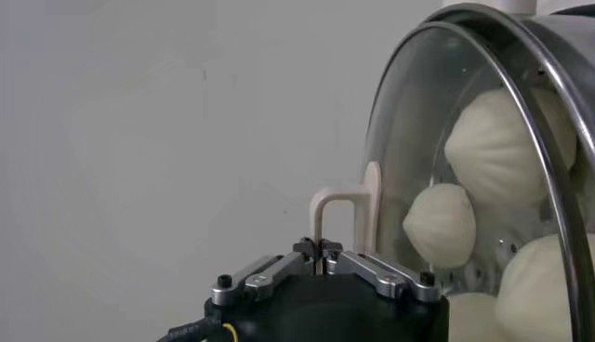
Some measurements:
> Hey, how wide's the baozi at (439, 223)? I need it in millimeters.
roughly 62 mm
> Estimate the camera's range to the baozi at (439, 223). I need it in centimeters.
roughly 26 cm
